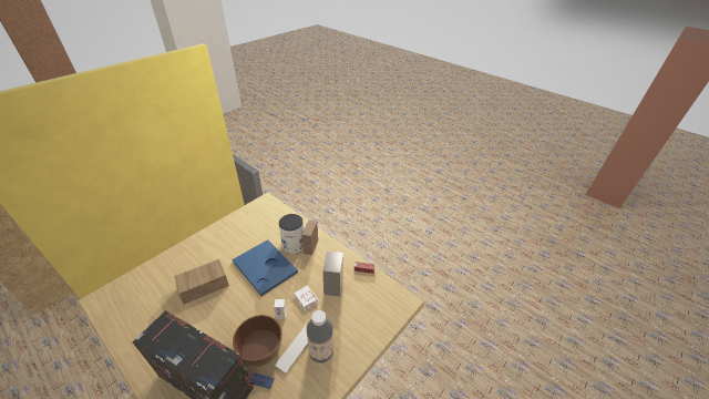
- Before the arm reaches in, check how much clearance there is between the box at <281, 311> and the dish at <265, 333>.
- approximately 2.2 cm
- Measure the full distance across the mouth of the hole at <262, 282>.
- approximately 3.0 cm
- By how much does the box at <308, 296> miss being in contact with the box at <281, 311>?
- approximately 4.0 cm
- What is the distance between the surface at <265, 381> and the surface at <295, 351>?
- approximately 9.2 cm
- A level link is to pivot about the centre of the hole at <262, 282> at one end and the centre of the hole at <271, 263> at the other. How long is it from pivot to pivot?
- approximately 7.2 cm
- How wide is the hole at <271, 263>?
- approximately 3.9 cm
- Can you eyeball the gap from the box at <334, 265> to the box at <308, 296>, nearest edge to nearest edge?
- approximately 2.7 cm
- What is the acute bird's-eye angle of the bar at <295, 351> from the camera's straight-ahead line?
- approximately 30°
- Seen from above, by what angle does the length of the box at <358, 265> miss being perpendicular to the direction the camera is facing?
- approximately 9°
